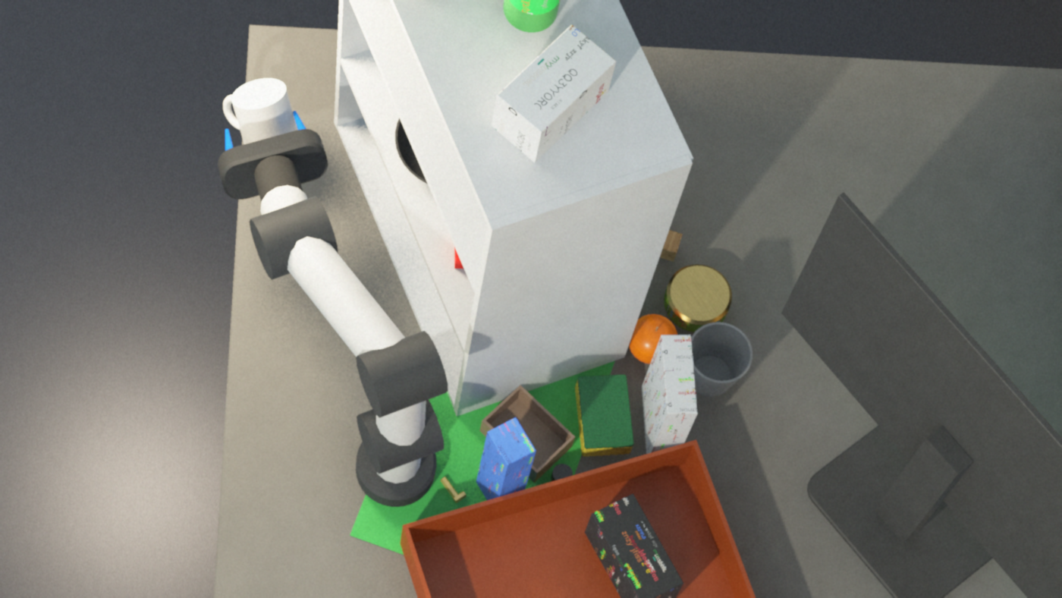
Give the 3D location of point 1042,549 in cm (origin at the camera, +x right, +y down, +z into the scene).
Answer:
(58.9, 28.8, 282.6)

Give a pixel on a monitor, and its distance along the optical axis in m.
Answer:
[926, 425], 2.891 m

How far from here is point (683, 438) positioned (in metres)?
3.02

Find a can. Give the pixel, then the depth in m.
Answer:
(697, 297), 3.157 m

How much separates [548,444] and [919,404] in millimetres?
487

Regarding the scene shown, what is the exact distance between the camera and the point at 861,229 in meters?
2.74

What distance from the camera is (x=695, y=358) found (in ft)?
10.33

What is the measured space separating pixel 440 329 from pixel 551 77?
634mm

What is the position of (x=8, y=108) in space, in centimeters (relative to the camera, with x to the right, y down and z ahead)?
(-82.6, -30.0, 388.4)

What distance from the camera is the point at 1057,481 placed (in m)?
2.70

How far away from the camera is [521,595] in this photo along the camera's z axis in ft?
9.88

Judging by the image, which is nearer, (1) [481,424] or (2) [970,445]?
(2) [970,445]

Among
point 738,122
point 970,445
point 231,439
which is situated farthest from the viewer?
point 738,122

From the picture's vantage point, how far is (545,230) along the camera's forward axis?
2.64m

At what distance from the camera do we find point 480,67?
2.65 meters

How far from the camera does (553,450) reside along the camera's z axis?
3090 millimetres

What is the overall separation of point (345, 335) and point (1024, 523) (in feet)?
2.65

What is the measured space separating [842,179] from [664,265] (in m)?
0.28

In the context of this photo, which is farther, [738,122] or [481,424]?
[738,122]
